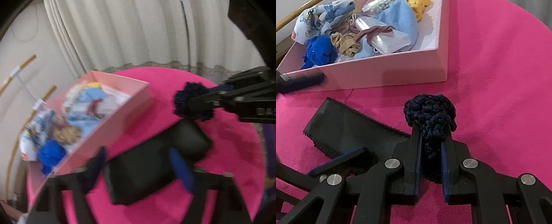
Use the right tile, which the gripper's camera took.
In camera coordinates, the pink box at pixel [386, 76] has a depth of 8.2 in.
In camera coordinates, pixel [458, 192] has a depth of 2.9 in.
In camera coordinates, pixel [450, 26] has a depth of 9.8 in.
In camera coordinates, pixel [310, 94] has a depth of 10.6 in.
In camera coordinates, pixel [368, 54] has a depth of 9.6 in.
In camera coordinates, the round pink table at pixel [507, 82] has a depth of 6.9 in.
